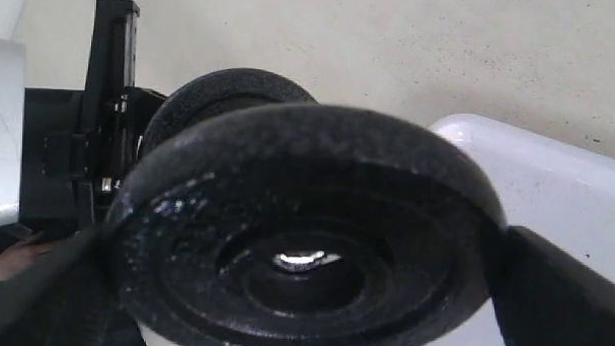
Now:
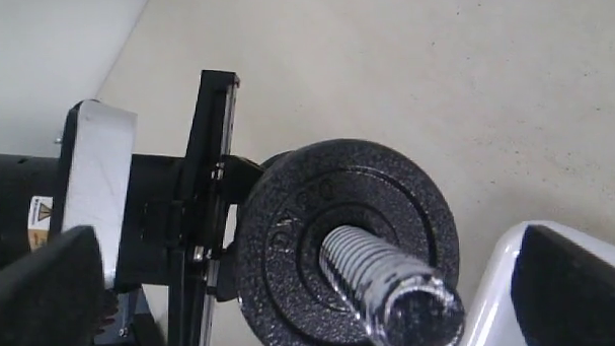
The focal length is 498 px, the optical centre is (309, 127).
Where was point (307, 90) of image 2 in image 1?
[231, 5]
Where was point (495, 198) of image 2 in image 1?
[419, 97]
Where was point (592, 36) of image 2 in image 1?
out of view
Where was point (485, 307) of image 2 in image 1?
hidden
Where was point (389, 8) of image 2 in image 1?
out of view
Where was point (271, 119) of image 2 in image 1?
[196, 39]
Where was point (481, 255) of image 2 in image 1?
hidden
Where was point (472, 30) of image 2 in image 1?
out of view
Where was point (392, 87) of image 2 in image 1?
out of view
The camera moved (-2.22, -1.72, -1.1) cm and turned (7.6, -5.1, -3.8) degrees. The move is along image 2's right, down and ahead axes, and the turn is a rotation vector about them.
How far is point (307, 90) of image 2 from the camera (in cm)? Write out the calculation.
In image 1: (231, 5)
Lens distortion: small
Without the rotation = (231, 5) rotated by (-7.6, 5.1, 3.8) degrees = (283, 71)
Disparity in x = 283 - 307 = -24 px
Pixels from centre = 283 - 309 = -26 px
Depth = (focal length * move right - pixels from centre * move ahead) / disparity = (498 * (-2.22) - (-26) * (-1.1)) / (-24) = (-1105.56 - 28.6) / (-24) = -1134.16 / (-24) = 47.3 cm
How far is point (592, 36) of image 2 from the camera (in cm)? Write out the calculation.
In image 1: out of view, so can't triangulate
Depth ≈ 31.3 cm
